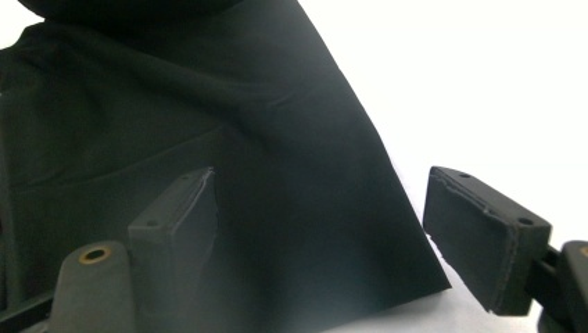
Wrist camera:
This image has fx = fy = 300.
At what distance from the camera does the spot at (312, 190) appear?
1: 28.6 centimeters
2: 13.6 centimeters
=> 2
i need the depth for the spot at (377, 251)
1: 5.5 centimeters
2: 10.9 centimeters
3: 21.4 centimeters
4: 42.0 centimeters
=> 2
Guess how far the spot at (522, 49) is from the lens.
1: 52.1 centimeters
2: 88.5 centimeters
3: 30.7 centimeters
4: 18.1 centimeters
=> 4
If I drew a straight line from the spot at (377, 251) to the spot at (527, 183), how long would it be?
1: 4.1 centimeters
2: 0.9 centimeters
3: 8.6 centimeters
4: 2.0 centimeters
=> 3
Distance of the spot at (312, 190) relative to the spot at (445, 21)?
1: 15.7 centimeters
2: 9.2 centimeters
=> 1
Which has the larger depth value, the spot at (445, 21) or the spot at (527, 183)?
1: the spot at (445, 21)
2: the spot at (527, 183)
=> 1
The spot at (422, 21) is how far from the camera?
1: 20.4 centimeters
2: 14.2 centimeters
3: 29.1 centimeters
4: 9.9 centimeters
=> 1
